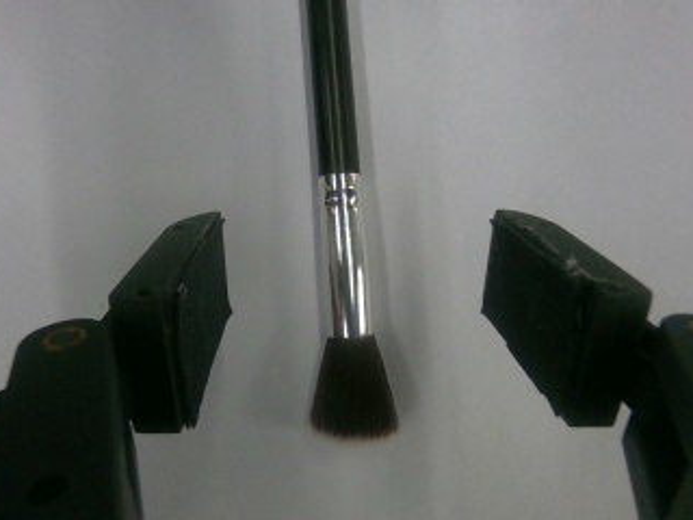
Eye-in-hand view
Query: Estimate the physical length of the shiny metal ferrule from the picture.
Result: 4.7 cm
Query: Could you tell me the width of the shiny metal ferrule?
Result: 1.1 cm
